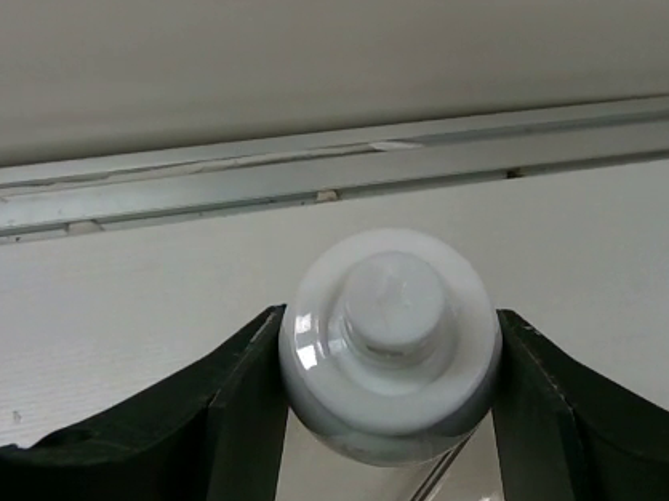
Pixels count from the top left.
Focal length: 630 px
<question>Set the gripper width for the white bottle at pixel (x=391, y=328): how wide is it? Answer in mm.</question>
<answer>About 41 mm</answer>
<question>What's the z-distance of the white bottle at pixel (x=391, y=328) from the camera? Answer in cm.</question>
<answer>About 10.2 cm</answer>
